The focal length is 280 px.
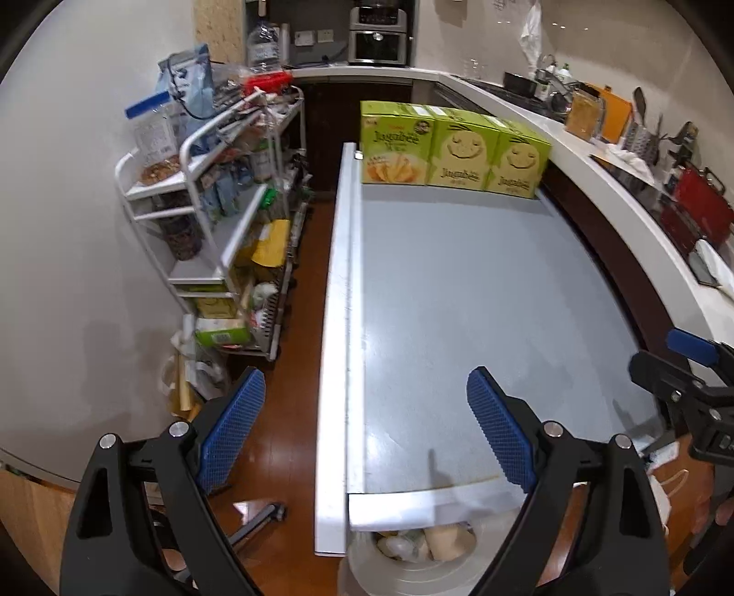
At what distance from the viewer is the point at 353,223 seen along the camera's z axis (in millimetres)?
337

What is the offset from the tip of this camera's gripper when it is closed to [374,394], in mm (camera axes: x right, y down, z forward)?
(9, 39, 82)

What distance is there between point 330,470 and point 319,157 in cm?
150.6

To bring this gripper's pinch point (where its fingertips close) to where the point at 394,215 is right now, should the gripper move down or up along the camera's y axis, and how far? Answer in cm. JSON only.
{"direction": "up", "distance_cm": 14.7}

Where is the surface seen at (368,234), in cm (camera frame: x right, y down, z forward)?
(0.5, -7.9, 33.3)

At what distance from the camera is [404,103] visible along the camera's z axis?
0.368 metres

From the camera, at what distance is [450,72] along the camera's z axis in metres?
0.948

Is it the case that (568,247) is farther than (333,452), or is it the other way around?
(568,247)

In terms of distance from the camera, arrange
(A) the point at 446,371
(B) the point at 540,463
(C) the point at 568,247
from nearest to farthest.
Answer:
(B) the point at 540,463
(A) the point at 446,371
(C) the point at 568,247

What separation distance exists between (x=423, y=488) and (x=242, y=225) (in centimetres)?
72.7

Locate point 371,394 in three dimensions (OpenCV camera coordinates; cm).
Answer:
(0.6, 7.4, 21.2)

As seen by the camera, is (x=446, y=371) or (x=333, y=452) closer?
(x=333, y=452)

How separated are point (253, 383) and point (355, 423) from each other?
0.119 meters

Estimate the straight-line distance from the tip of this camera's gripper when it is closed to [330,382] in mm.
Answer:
77

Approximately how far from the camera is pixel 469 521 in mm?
142

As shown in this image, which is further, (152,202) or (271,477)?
(271,477)

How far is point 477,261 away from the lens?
30.9 cm

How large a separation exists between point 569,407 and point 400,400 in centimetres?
16.4

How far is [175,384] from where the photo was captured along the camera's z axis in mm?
568

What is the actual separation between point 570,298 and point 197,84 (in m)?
0.699

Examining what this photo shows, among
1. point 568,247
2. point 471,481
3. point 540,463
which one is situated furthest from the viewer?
point 568,247

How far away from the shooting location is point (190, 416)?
1.716 ft

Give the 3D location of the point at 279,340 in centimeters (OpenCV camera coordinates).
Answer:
(-32.3, 15.5, 104.3)

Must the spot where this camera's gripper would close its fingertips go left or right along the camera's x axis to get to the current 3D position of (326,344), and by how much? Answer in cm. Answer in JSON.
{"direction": "left", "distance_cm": 2.9}

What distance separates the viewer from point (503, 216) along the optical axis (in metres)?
0.374

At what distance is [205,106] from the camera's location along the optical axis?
0.382 metres

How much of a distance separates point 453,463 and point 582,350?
0.189 metres
